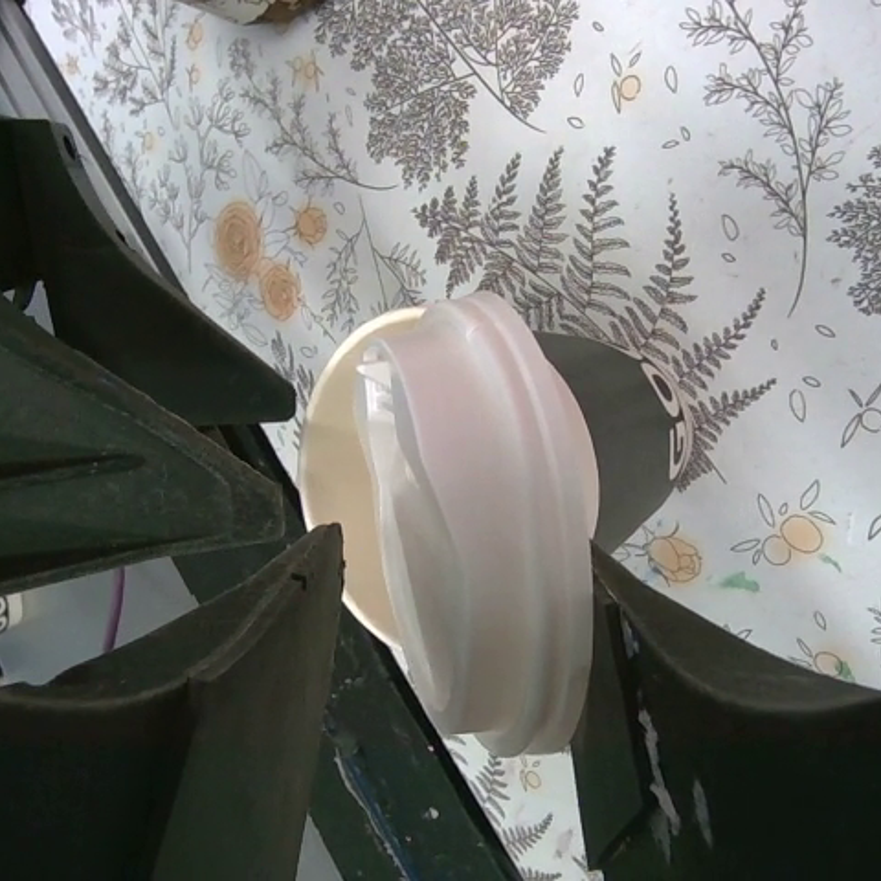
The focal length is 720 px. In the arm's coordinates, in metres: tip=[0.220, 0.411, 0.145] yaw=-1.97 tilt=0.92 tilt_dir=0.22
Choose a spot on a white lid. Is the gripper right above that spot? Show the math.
White lid: at (478, 448)
Where the gripper would land: (647, 465)
Error right in the image ≈ 0.027 m (measured in the arm's xy plane; from this camera angle, the point appears left of the landing spot)
Error up in the image ≈ 0.026 m
Image right, in the arm's axes = (cos(yaw), sin(yaw)) = (cos(-1.97), sin(-1.97)) = (-0.389, -0.921)
Image up, in the arm's axes = (-sin(yaw), cos(yaw)) = (0.921, -0.389)
Move = error right × image right + error up × image up = 0.027 × (-0.389, -0.921) + 0.026 × (0.921, -0.389) = (0.013, -0.035) m
Target = tip + move = (0.220, 0.411) + (0.013, -0.035) = (0.233, 0.376) m
Length of the move = √(0.013² + (-0.035)²) = 0.037 m
Lined up (within 0.02 m)? 0.037 ≥ 0.02, so no
